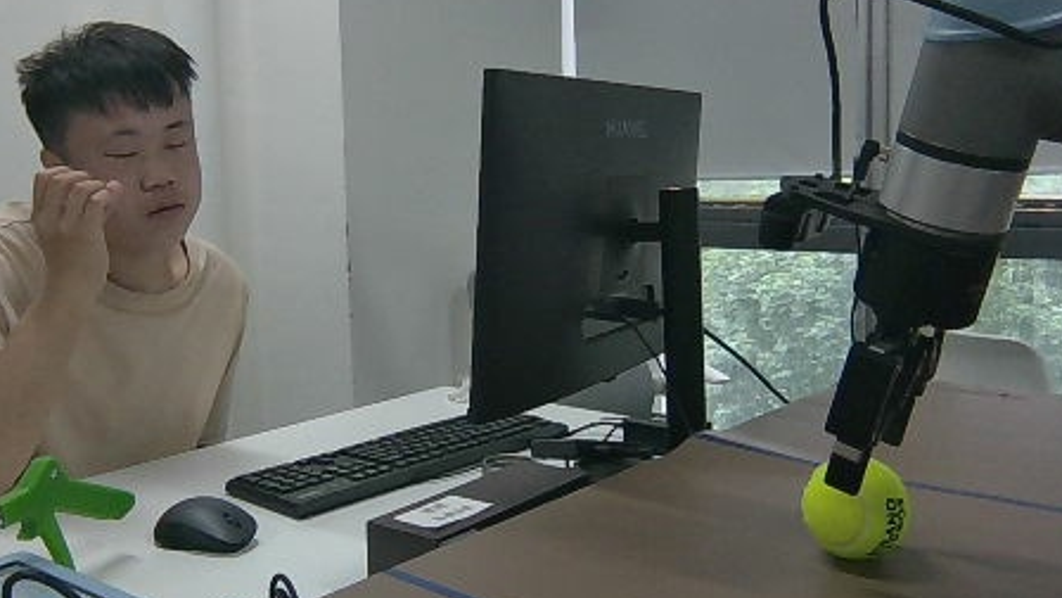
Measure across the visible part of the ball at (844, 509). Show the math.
Physical span ≈ 6.7 cm
Edge pixels: (802, 509), (909, 509)
Span in the image = 909 - 802 = 107 px
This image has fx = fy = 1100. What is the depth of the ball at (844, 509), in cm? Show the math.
Depth = focal length * physical span / span in the image = 1100 * 6.7 / 107 = 68.9 cm
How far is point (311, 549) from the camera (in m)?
1.066
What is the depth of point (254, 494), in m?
1.215
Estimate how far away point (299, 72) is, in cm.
238.7
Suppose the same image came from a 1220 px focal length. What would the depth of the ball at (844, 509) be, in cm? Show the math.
Depth = focal length * physical span / span in the image = 1220 * 6.7 / 107 = 76.4 cm
